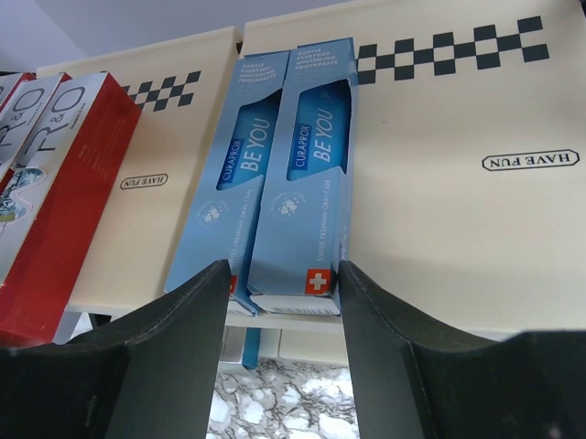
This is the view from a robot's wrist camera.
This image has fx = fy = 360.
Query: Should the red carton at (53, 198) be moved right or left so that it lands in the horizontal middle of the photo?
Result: right
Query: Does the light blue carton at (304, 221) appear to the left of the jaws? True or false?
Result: false
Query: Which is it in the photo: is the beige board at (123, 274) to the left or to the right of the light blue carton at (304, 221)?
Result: left
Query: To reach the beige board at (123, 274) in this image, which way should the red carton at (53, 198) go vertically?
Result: down
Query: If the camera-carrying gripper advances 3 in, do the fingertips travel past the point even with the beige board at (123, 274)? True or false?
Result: true
